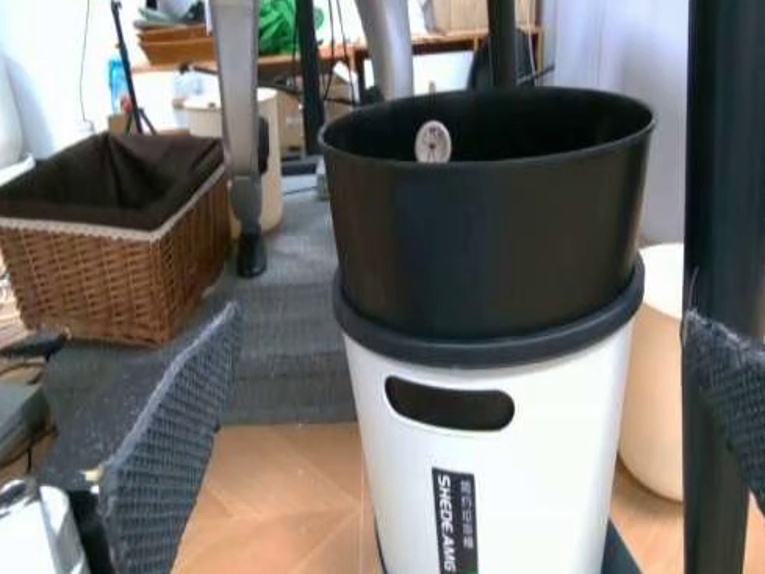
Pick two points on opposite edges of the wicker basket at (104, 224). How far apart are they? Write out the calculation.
Actual size ≈ 46.2 cm
Edge pixels: (104, 132), (104, 341)
Size in the image = 341 − 132 = 209 px
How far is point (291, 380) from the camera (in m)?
0.965
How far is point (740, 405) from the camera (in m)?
0.102
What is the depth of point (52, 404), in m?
0.982
